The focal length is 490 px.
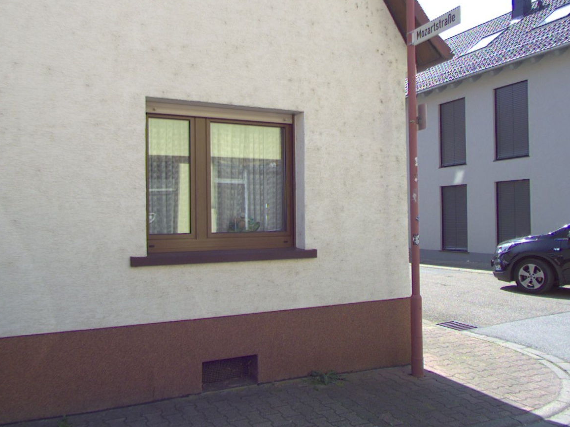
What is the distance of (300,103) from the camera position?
4812 mm

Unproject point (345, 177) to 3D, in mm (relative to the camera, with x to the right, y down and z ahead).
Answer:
(604, -350, 5053)

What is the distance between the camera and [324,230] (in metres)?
4.92

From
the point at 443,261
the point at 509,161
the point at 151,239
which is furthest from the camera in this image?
the point at 443,261

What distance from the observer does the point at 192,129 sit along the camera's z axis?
4.46 m

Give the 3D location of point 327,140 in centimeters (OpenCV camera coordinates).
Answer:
(42, -70, 497)

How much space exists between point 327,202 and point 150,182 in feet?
5.72

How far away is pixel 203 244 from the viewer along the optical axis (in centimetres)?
449

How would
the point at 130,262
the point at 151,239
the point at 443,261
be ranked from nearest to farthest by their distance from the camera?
the point at 130,262 → the point at 151,239 → the point at 443,261

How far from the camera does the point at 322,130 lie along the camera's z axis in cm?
493

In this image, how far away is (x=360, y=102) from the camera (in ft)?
17.0

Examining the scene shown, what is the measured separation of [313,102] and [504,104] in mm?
13026

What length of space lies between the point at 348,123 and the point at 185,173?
5.70 ft

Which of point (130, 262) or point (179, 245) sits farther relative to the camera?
point (179, 245)

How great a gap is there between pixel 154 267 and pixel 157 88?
1.47 metres

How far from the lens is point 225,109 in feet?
15.1

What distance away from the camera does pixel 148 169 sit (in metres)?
4.26

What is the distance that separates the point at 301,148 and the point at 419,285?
7042mm

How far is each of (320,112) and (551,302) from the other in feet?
20.4

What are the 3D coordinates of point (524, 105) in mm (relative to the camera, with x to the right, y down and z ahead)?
(7112, -3138, 15338)

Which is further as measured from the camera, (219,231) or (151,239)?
(219,231)

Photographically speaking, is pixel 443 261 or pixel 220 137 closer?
pixel 220 137

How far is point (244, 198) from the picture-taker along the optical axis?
507 centimetres
